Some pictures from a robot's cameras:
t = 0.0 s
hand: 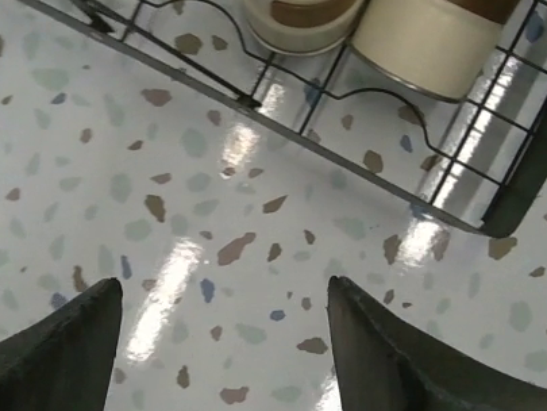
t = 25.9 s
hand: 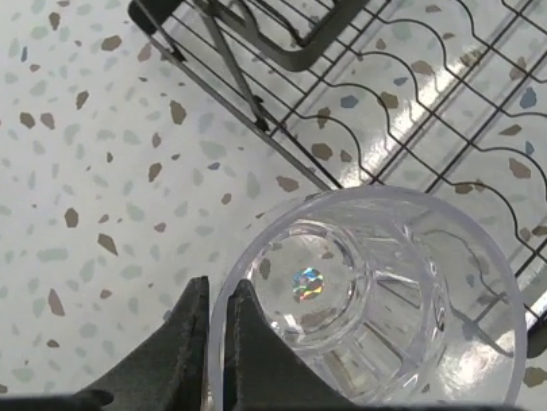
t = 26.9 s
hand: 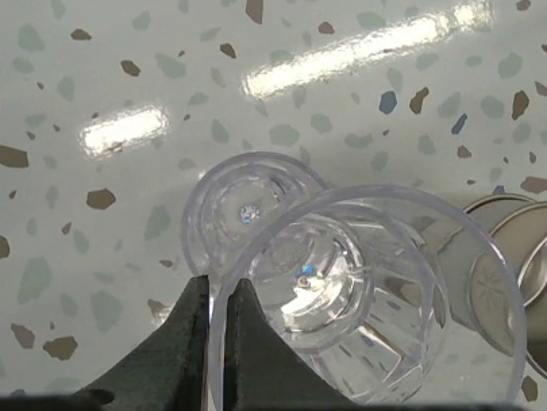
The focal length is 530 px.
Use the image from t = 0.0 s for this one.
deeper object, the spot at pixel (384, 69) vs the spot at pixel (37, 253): the spot at pixel (37, 253)
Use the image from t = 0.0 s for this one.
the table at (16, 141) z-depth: 35.4 cm
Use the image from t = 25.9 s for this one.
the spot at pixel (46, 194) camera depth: 49.4 cm
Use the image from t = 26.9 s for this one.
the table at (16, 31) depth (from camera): 33.2 cm
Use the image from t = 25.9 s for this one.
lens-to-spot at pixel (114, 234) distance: 47.7 cm
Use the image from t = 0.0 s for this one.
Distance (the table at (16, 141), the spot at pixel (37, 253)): 7.8 cm
